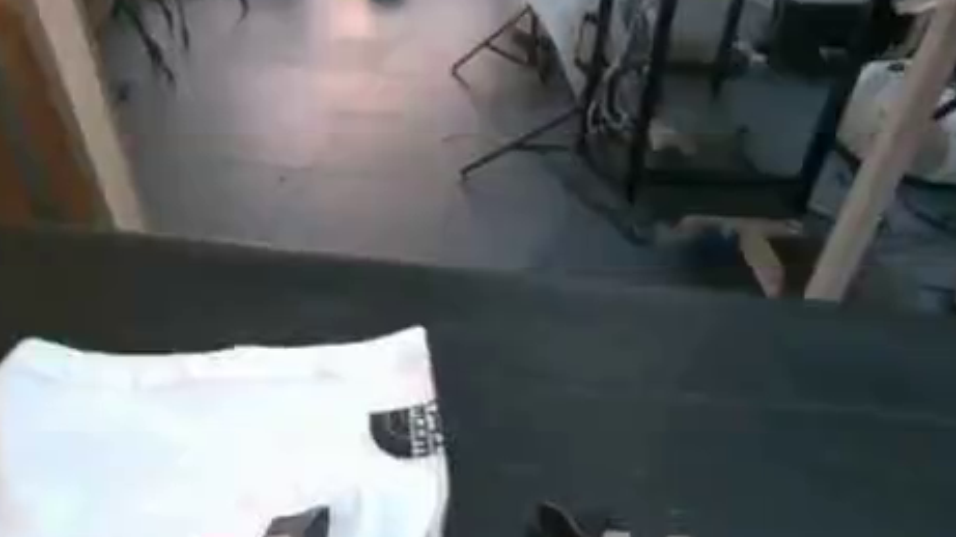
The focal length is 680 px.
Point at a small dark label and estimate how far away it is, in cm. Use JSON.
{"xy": [405, 430], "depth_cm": 25.7}
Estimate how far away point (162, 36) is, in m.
3.573
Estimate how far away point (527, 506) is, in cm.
23.1
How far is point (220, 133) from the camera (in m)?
2.637
